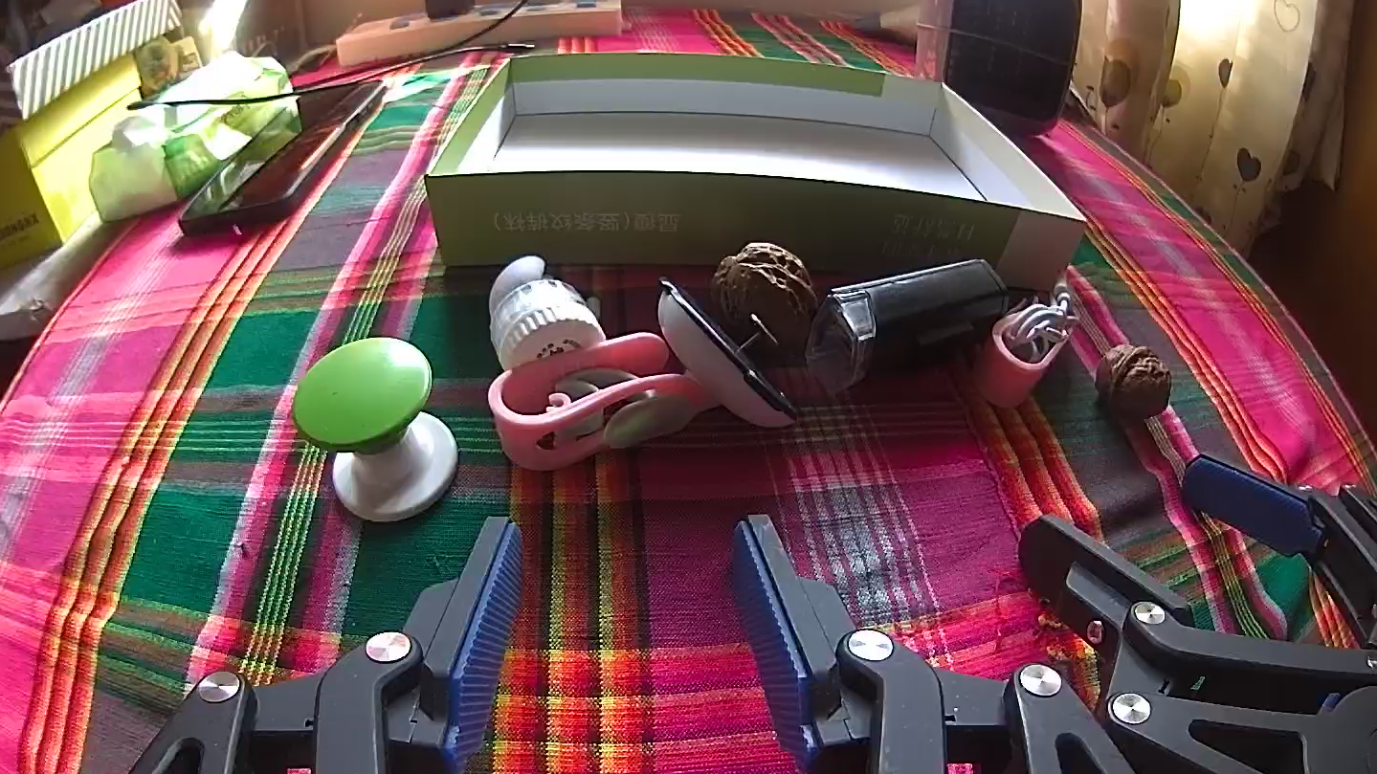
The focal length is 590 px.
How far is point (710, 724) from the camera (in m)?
0.099
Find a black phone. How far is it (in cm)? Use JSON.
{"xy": [273, 172], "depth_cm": 25.2}
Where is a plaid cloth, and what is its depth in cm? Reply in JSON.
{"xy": [145, 530], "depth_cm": 12.3}
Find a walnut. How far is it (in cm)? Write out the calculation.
Position in the image: (762, 280)
Edge pixels: (713, 281), (816, 309)
Size in pixels = √((816 - 713)² + (309 - 281)²) = 107 px
Real size ≈ 2.9 cm
Depth = focal length × real size / size in pixels = 590 × 2.9 / 107 = 16.0 cm
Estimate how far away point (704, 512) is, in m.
0.132
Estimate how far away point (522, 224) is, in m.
0.182
